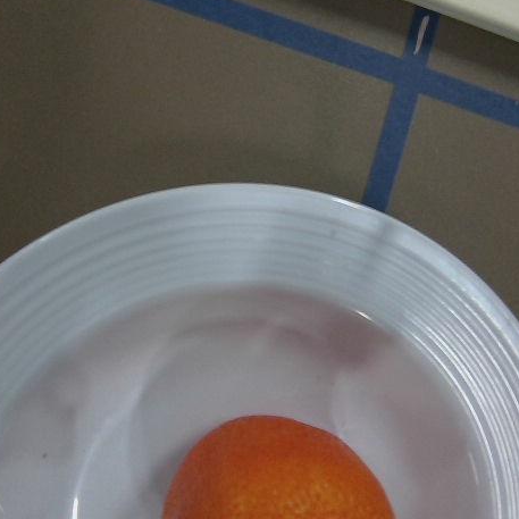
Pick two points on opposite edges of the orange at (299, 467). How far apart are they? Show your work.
Actual span ≈ 5.6 cm
Edge pixels: (180, 467), (367, 467)
Span in pixels = 367 - 180 = 187 px
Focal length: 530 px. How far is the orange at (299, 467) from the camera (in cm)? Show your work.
Distance from the camera = focal length * actual span / span in pixels = 530 * 5.6 / 187 = 15.9 cm
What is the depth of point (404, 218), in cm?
19.7
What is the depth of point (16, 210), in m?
0.18
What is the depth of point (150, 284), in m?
0.15
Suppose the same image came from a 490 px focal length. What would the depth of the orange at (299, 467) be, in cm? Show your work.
Distance from the camera = focal length * actual span / span in pixels = 490 * 5.6 / 187 = 14.7 cm
